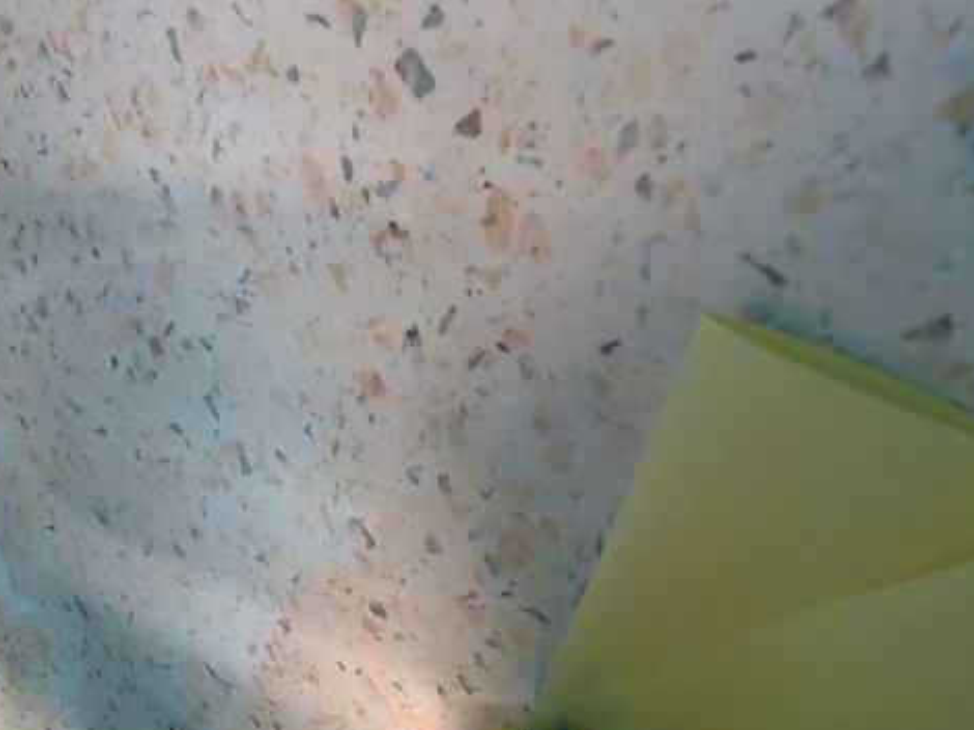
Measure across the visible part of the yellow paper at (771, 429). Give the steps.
Real span ≈ 2.4 cm
Edge pixels: (732, 321), (833, 600)
Span in pixels = √((833 - 732)² + (600 - 321)²) = 297 px
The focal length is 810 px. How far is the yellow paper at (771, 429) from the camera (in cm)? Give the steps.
Distance = focal length × real span / span in pixels = 810 × 2.4 / 297 = 6.5 cm
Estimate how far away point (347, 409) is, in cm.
9.5
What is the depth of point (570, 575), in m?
0.084
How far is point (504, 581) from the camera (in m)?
0.090
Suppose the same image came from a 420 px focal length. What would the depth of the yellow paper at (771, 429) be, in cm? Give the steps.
Distance = focal length × real span / span in pixels = 420 × 2.4 / 297 = 3.4 cm
